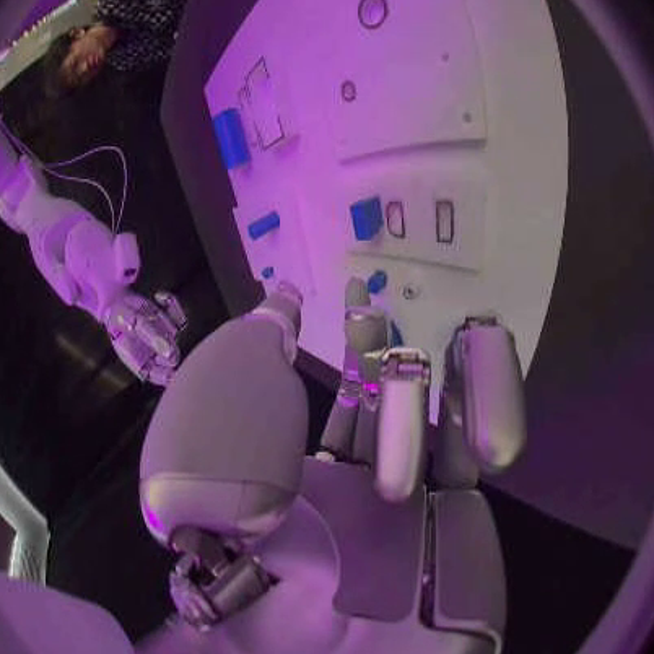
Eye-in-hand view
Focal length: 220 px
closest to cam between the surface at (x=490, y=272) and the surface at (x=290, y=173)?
The surface at (x=490, y=272).
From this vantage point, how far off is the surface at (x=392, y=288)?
199 mm.
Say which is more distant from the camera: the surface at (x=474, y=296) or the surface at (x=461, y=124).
The surface at (x=474, y=296).
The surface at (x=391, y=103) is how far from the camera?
114 mm.
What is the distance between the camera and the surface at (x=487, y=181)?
105 mm.
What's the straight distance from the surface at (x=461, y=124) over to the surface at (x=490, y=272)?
81 mm.
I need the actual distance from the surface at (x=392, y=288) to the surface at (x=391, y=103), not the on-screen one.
125 mm.
